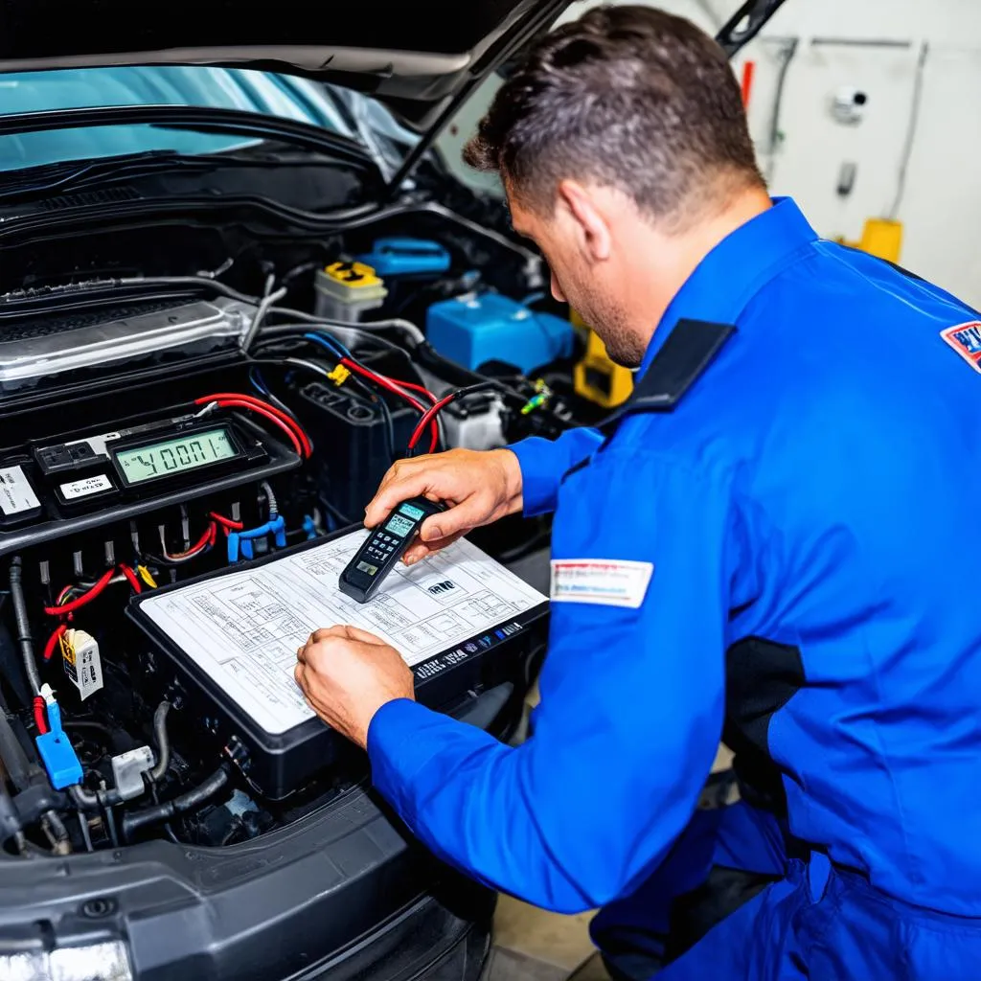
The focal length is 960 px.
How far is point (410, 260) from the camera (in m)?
2.148
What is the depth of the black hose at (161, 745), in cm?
115.4
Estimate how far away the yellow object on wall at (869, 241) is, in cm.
284.8
